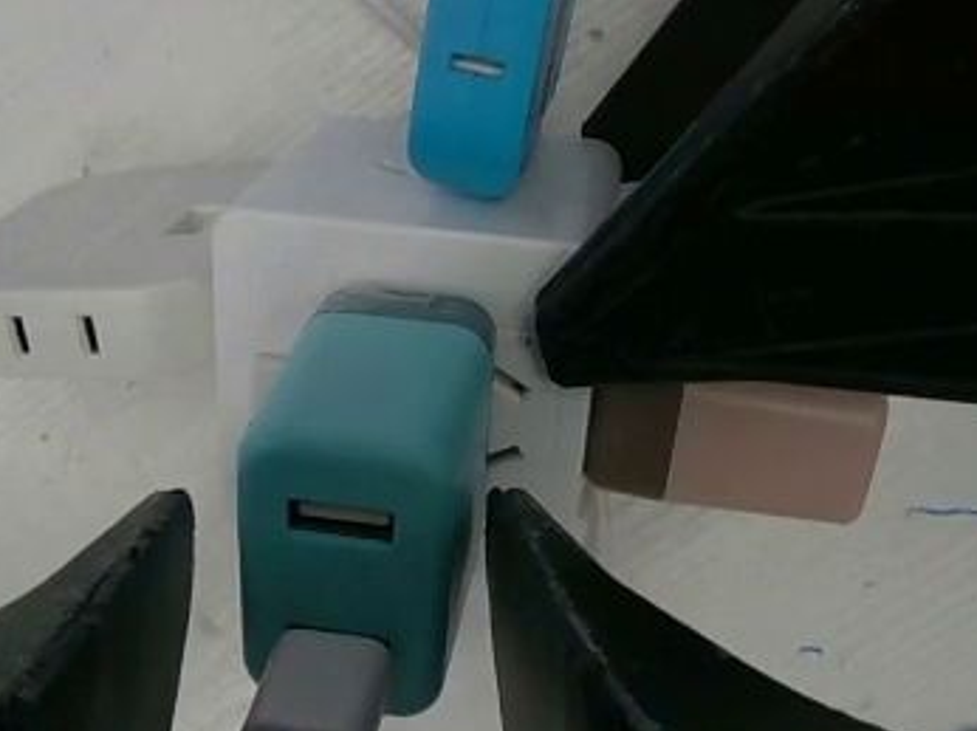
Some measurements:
When shrinking the frame from the right edge only, which survives the crop longest, the teal plastic USB plug located at x=362, y=452 or the white plug located at x=80, y=286?
the white plug
If a sensor reports each object's distance from the lens in meters, which reading would be higher, the teal plastic USB plug located at x=362, y=452 or the white plug located at x=80, y=286?
the white plug
If a gripper meant to grasp the rightmost of the white plug located at x=80, y=286 or the teal plastic USB plug located at x=362, y=452 in the image slipped onto the other one, which did it end up grasping?
the white plug
